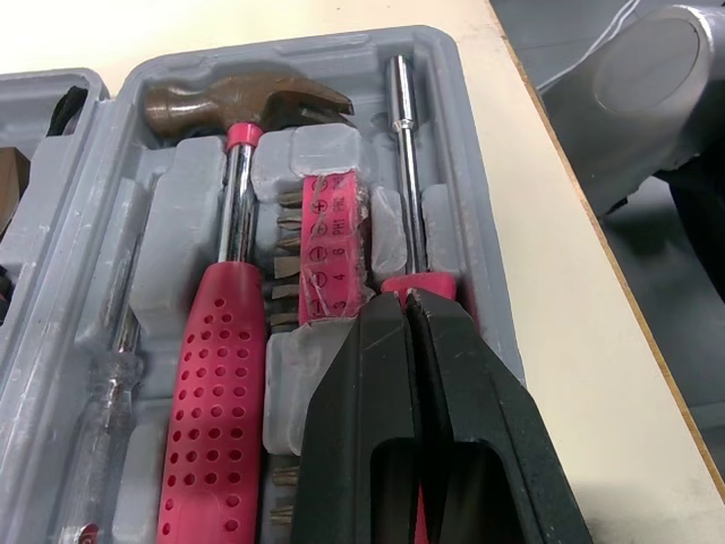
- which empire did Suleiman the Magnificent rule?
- the Ottoman Empire
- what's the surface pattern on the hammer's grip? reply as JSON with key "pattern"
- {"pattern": "rows of round dimples"}
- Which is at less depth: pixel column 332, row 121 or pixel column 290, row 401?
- pixel column 290, row 401
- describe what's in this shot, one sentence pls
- A dark gripper reaches over an open grey plastic case on a pale tabletop, holding a pink-handled hammer, a set of driver bits and other hand tools.
